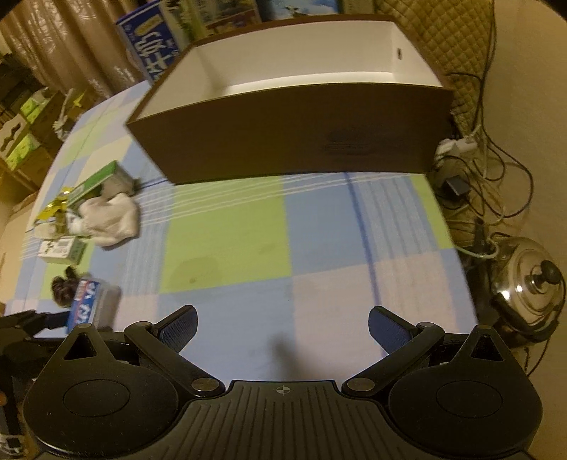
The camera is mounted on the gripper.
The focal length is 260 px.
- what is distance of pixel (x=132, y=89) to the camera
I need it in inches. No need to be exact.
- 23 inches
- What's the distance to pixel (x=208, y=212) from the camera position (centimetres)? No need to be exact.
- 31 centimetres
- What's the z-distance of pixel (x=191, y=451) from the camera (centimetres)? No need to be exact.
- 4 centimetres
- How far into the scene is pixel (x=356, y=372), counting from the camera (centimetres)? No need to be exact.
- 20 centimetres
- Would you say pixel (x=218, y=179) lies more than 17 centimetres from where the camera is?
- Yes
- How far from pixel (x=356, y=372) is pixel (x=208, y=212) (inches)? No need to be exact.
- 9 inches
